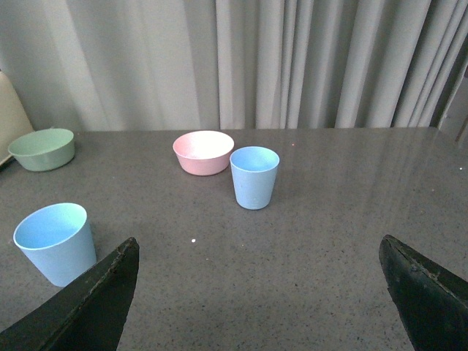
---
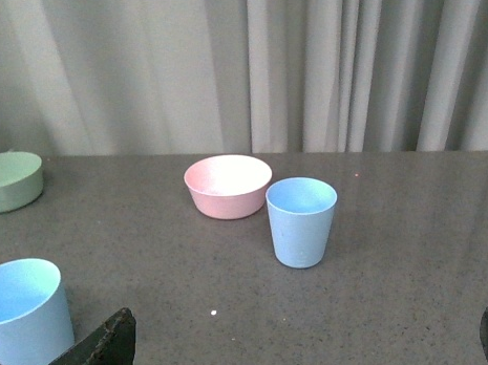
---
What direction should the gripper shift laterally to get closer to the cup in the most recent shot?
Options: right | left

left

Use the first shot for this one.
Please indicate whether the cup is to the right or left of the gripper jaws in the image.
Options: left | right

left

